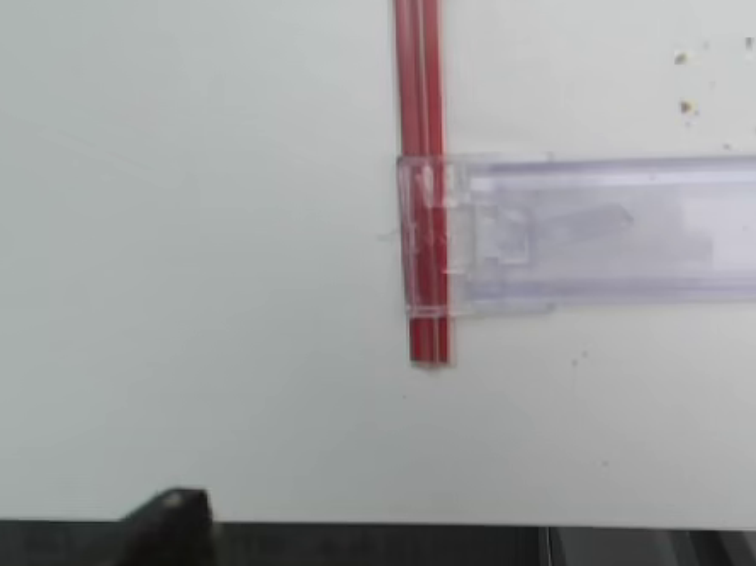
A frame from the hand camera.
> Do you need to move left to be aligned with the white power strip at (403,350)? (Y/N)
The camera can't see the white power strip from here.
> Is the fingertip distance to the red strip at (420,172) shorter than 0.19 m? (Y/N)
Y.
